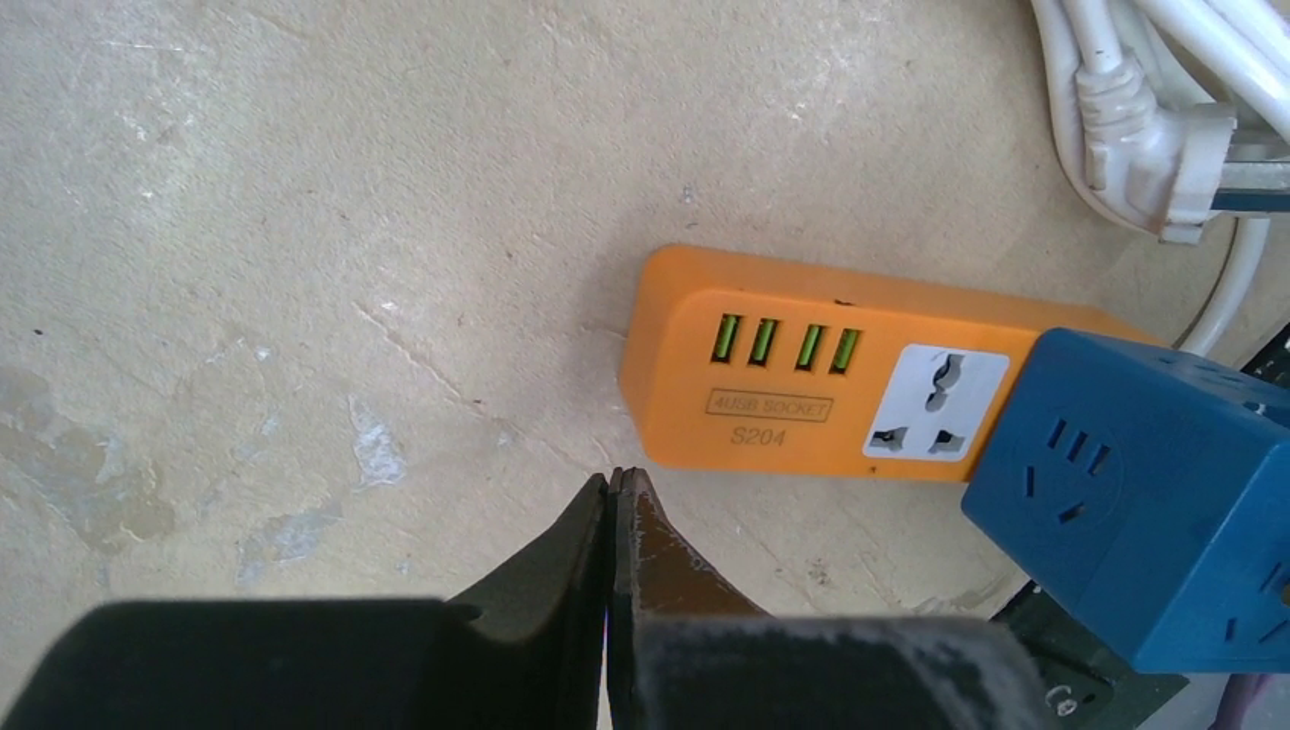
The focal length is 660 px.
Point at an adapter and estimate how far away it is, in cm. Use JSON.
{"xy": [808, 368], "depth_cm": 16.1}
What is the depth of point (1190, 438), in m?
0.13
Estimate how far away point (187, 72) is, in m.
0.13
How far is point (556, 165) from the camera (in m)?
0.16
